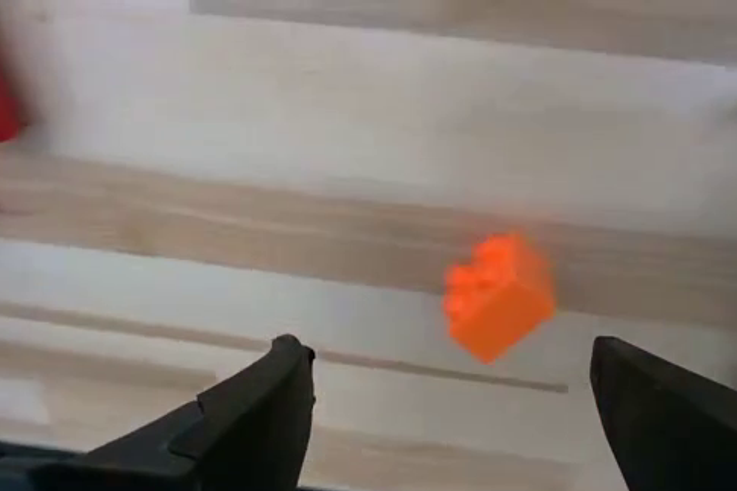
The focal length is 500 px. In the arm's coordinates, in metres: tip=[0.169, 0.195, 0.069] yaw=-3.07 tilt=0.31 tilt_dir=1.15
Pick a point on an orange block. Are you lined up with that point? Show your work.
Orange block: at (497, 303)
Going straight down, the gripper lands at: (472, 204)
Gap right in the image ≈ 0.011 m
Gap up in the image ≈ -0.016 m
Image right, in the arm's axes = (cos(yaw), sin(yaw)) = (cos(-3.07), sin(-3.07)) = (-0.997, -0.072)
Image up, in the arm's axes = (-sin(yaw), cos(yaw)) = (0.072, -0.997)
Move = gap right · image right + gap up · image up = 0.011 · (-0.997, -0.072) + (-0.016) · (0.072, -0.997) = (-0.012, 0.015) m
Goal = tip + move = (0.169, 0.195) + (-0.012, 0.015) = (0.157, 0.210) m
Length of the move = √((-0.012)² + 0.015²) = 0.019 m
Lined up (within 0.02 m)? 0.019 < 0.02, so yes
